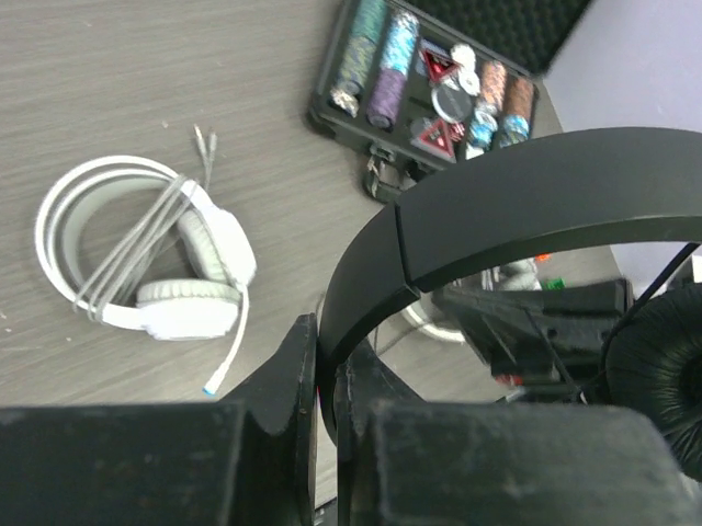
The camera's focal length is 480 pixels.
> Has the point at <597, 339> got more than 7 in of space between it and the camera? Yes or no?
yes
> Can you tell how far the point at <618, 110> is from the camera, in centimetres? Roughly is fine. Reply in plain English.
Relative to the camera, the point at <618, 110> sits at a depth of 77 cm.
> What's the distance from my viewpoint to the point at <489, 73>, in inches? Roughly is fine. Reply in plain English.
The distance between the lens and the point at <489, 73> is 28 in.
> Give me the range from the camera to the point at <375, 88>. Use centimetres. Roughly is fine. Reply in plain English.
The depth of the point at <375, 88> is 62 cm.
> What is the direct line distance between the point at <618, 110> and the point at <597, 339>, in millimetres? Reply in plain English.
The point at <618, 110> and the point at <597, 339> sit about 611 mm from each other.
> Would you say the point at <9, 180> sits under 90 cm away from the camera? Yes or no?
yes
